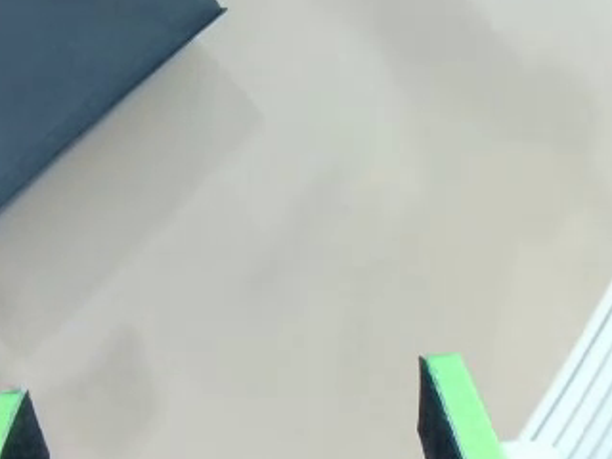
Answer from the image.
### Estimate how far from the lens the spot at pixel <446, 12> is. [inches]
21

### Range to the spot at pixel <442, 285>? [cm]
49

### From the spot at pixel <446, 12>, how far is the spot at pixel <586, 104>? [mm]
162

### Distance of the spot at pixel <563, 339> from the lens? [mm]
536

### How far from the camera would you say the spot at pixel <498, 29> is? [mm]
552

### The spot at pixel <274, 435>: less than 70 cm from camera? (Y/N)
Y

